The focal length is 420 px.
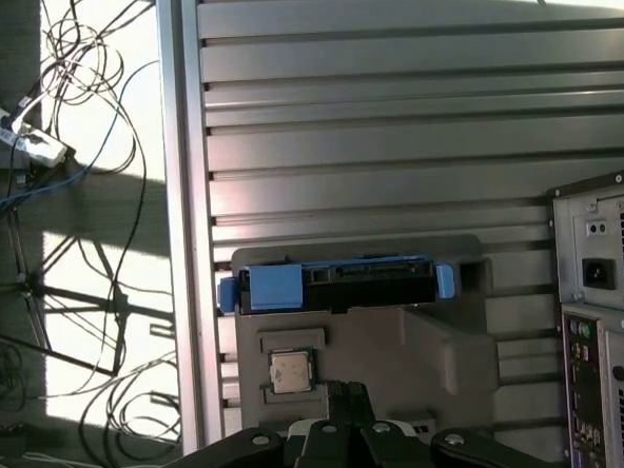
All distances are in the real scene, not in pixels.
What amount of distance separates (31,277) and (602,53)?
1.368 metres

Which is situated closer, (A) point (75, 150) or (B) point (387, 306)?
(B) point (387, 306)

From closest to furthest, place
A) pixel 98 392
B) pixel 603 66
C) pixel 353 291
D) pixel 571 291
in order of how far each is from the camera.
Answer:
1. pixel 353 291
2. pixel 571 291
3. pixel 603 66
4. pixel 98 392

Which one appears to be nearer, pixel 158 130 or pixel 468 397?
pixel 468 397

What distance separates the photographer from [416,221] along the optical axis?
0.370 meters

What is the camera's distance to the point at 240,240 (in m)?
0.368

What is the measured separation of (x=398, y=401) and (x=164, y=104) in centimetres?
32.9

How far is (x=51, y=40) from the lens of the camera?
3.955 ft

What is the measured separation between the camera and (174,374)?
3.909 ft

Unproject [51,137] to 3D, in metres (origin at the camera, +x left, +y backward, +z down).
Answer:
(0.736, -1.181, -0.272)

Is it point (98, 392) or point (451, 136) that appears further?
point (98, 392)

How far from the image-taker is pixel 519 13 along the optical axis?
37.9 centimetres

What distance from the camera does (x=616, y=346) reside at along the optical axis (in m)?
0.294

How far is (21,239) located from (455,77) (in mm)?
1263

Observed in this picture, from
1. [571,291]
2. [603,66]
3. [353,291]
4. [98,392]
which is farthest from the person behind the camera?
[98,392]

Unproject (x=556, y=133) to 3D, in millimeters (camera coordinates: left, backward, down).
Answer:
(-223, -375, -92)

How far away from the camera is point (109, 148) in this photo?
1206 millimetres

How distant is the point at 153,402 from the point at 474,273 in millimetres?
1130

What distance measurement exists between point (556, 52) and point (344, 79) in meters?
0.197

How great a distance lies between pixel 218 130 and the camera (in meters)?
0.372

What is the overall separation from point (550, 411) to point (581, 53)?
12.92 inches

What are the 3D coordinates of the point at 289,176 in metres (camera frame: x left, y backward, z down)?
(0.020, -0.370, -0.051)

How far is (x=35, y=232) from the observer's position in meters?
1.187
